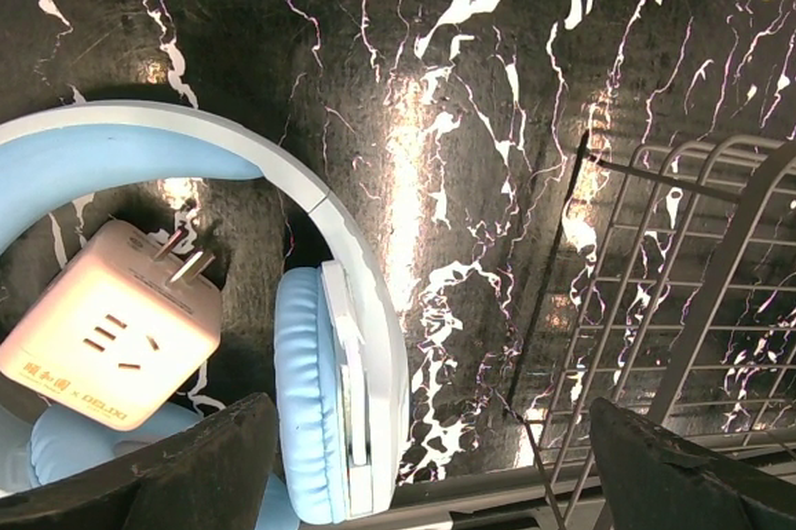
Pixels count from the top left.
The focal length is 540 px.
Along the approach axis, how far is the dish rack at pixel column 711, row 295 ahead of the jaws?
2.4 inches or so.

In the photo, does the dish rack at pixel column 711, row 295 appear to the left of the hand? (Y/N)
N

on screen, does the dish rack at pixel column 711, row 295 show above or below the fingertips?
The dish rack at pixel column 711, row 295 appears above the fingertips in the photo.

